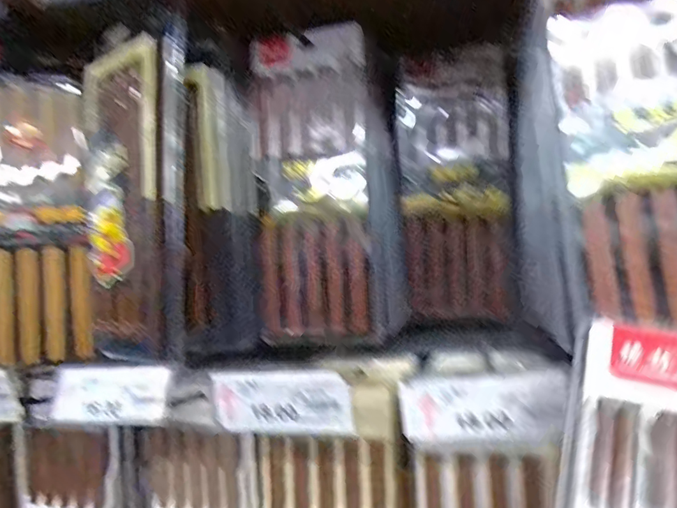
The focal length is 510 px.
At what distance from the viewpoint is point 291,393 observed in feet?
1.10

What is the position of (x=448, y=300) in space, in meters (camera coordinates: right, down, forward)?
(0.117, 0.050, 0.538)

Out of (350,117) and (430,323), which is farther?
(430,323)

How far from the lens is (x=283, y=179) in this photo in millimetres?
483

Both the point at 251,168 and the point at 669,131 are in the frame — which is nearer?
the point at 669,131

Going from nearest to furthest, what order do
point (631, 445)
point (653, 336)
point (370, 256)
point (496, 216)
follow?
point (631, 445) → point (653, 336) → point (370, 256) → point (496, 216)

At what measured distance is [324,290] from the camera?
1.527ft

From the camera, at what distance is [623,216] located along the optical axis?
0.34 m

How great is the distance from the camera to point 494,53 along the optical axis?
20.71 inches

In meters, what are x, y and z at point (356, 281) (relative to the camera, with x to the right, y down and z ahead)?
(0.016, 0.025, 0.464)

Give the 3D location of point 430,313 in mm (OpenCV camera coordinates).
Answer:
(98, 63, 538)

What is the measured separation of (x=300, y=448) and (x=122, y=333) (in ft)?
0.59

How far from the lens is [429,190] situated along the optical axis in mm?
535

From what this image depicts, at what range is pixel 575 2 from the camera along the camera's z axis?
360 mm

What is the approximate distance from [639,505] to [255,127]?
416mm

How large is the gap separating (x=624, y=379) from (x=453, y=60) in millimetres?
393

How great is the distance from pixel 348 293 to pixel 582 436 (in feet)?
0.89

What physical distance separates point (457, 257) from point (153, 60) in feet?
1.13

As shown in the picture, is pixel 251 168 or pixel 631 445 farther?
pixel 251 168

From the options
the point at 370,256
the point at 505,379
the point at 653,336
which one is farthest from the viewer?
the point at 370,256

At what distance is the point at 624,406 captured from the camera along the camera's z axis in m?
0.21

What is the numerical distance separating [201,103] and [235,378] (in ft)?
0.80

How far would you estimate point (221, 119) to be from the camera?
46.7 centimetres
